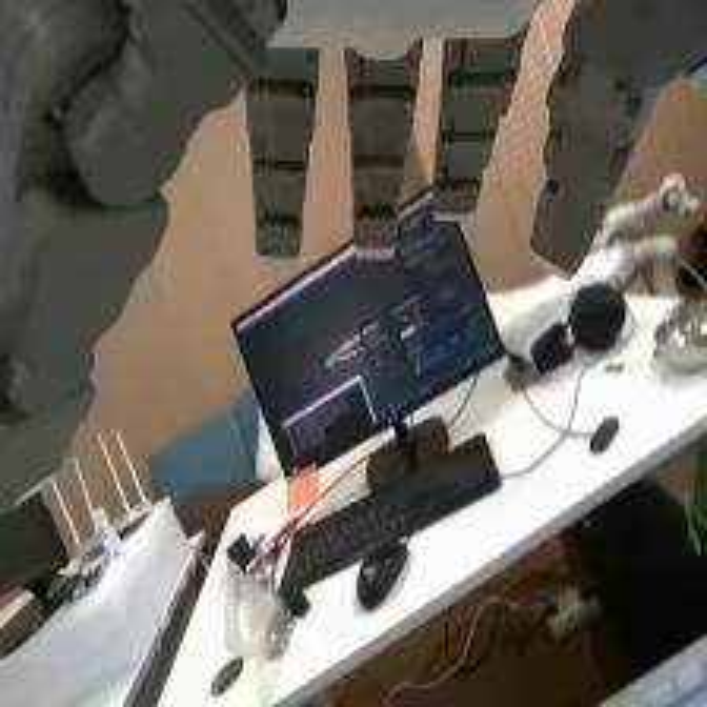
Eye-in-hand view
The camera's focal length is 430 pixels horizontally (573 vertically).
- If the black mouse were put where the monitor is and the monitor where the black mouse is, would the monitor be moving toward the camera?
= yes
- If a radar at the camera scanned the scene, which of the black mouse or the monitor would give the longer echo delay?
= the monitor
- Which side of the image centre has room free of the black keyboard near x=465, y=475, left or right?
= left
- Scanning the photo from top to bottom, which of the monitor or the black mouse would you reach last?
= the black mouse
